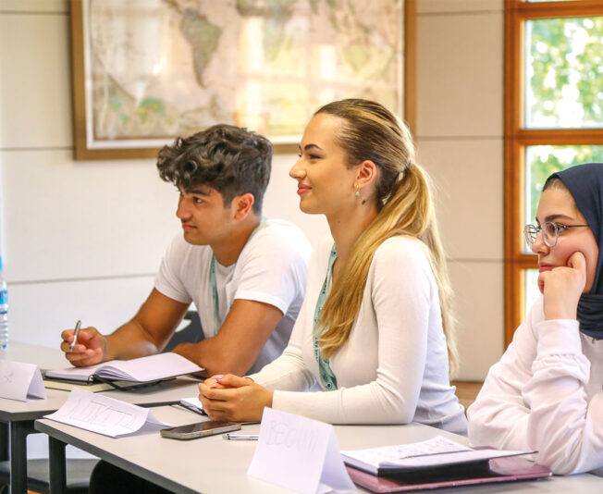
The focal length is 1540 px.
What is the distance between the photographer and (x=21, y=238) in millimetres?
6813

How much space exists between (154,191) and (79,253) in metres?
0.52

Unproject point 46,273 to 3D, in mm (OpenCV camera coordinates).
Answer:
(-1150, 119, 6925)

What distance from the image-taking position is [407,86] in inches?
321

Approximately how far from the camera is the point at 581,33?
8.11 m

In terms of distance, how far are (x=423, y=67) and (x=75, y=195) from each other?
2.25 m

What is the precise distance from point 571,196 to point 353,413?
2.49 feet

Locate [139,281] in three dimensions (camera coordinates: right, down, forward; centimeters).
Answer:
(-77, 16, 728)

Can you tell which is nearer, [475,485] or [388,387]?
[475,485]

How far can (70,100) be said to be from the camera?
696 centimetres

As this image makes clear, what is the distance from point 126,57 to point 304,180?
347 cm

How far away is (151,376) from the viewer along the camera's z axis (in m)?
3.97

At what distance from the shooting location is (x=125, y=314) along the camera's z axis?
7224 mm

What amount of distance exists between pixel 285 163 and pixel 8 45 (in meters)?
1.65

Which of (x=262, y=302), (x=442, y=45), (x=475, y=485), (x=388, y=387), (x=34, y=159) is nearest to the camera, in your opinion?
(x=475, y=485)

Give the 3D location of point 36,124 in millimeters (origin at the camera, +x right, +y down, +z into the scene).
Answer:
(-1184, -548, 6859)

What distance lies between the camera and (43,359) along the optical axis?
4.80m

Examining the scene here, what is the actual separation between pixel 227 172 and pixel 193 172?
0.11 metres

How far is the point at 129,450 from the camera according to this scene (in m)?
2.92

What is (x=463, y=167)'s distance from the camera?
8330mm

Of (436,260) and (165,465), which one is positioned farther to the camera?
(436,260)

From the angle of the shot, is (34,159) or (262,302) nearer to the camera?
(262,302)

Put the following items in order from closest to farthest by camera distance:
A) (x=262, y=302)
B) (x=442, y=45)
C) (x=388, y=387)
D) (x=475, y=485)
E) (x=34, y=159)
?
(x=475, y=485) < (x=388, y=387) < (x=262, y=302) < (x=34, y=159) < (x=442, y=45)
